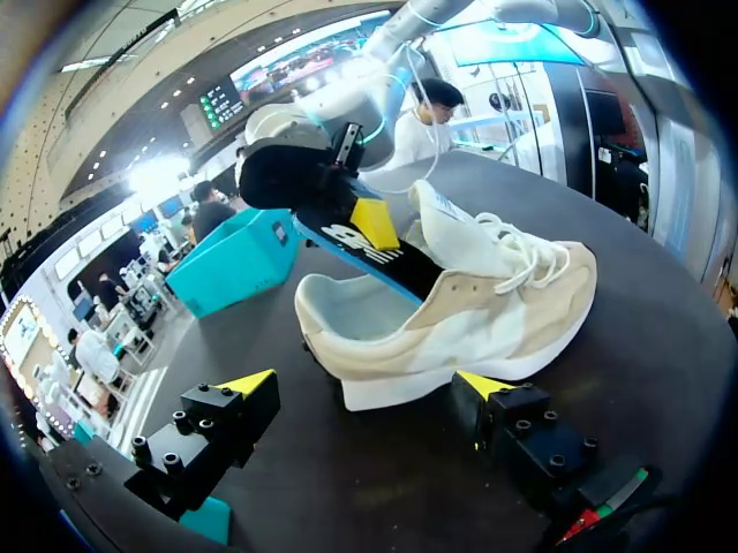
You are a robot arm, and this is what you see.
Can you estimate how far the surface at column 234, row 322 is from the surface at column 188, row 313 (inches)? Digits only. 139.4
Range to the surface at column 188, row 313 (inches)? Digits only. 117.0
Along the viewing direction, how far away is the surface at column 492, row 305 (inches)? Digits only. 5.9
Measure the surface at column 272, row 393 to the surface at column 325, row 484, straight line. (in inches) Digits only. 5.5
